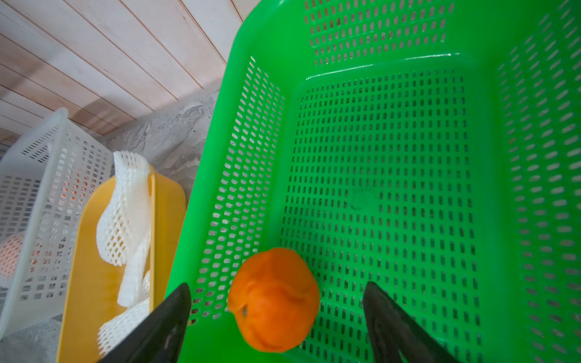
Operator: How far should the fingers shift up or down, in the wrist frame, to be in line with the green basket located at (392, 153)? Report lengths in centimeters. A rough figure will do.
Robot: up by 2
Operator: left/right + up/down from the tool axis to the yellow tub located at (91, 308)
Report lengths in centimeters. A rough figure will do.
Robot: left by 26, down by 18
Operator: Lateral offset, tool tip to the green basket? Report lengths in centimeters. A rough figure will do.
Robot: right by 11
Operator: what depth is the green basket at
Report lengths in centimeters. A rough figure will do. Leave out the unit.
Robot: 20
